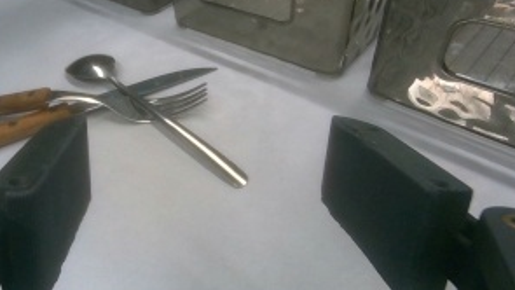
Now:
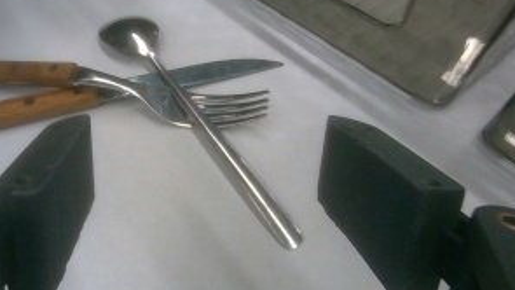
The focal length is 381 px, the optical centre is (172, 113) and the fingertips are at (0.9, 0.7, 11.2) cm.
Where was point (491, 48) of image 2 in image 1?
[353, 23]
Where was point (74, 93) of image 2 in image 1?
[50, 112]
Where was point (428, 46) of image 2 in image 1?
[314, 32]
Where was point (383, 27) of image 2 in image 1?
[280, 24]
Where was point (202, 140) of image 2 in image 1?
[161, 129]
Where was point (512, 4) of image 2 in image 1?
out of view
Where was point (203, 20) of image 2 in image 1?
[149, 49]
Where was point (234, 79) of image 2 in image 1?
[180, 84]
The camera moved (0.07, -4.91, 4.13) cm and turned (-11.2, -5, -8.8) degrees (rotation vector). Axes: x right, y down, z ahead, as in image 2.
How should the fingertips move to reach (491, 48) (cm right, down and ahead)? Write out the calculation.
Same point in image 1: (353, 23)
Lens distortion: small
With the camera's turn undone = (353, 23) rotated by (11.2, 5, 8.8) degrees = (428, -31)
Disparity in y = -31 - 48 = -79 px
Pixels from centre = -31 - 113 = -144 px
Depth = (focal length · move down - pixels from centre · move ahead) / disparity = (381 · (-4.91) - (-144) · 4.13) / (-79) = (-1870.71 - (-594.72)) / (-79) = -1275.99 / (-79) = 16.2 cm
Right of the camera = (x - centre x) · depth / focal length = (491 - 172) · 16.2 / 381 = 13.6 cm
Down from the camera = (y - centre y) · depth / focal length = (48 - 113) · 16.2 / 381 = -2.8 cm
From the fingertips = (right, down, depth) - fingertips = (13.6, -2.8, 16.2) - (0.9, 0.7, 11.2) = (12.7, -3.5, 5.0) cm
Between the fingers? no
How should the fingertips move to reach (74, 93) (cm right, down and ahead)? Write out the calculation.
Same point in image 1: (50, 112)
Lens distortion: small
With the camera's turn undone = (50, 112) rotated by (11.2, 5, 8.8) degrees = (91, 21)
Disparity in y = 21 - 93 = -72 px
Pixels from centre = 21 - 113 = -92 px
Depth = (focal length · move down - pixels from centre · move ahead) / disparity = (381 · (-4.91) - (-92) · 4.13) / (-72) = (-1870.71 - (-379.96)) / (-72) = -1490.75 / (-72) = 20.7 cm
Right of the camera = (x - centre x) · depth / focal length = (74 - 172) · 20.7 / 381 = -5.3 cm
Down from the camera = (y - centre y) · depth / focal length = (93 - 113) · 20.7 / 381 = -1.1 cm
From the fingertips = (right, down, depth) - fingertips = (-5.3, -1.1, 20.7) - (0.9, 0.7, 11.2) = (-6.2, -1.8, 9.5) cm
Between the fingers? no
